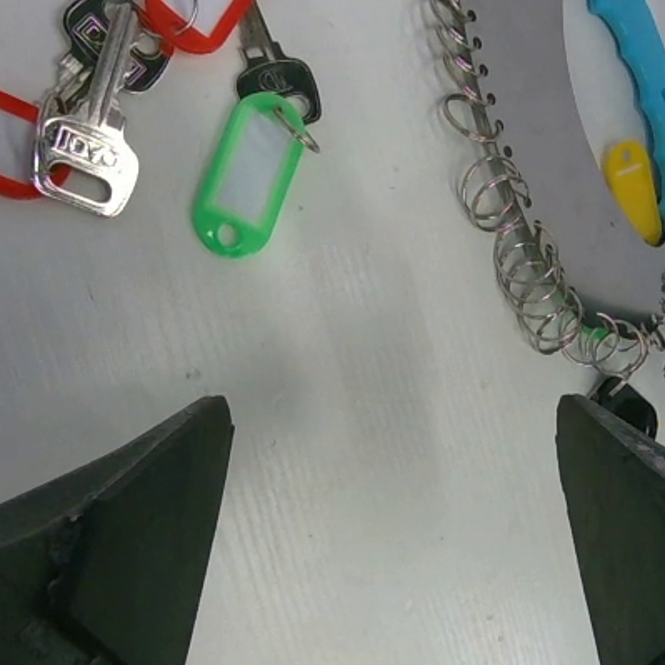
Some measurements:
**Tap the green tag seen at (244,189) on its right side, camera view. Does the green tag seen at (244,189) end up farther or closer, relative to the silver key seen at (80,139)?**
closer

**Sorting the black-headed key seen at (274,72) and the silver key seen at (80,139) by pixel x in descending order, which comes first, the black-headed key seen at (274,72) or the silver key seen at (80,139)?**
the black-headed key

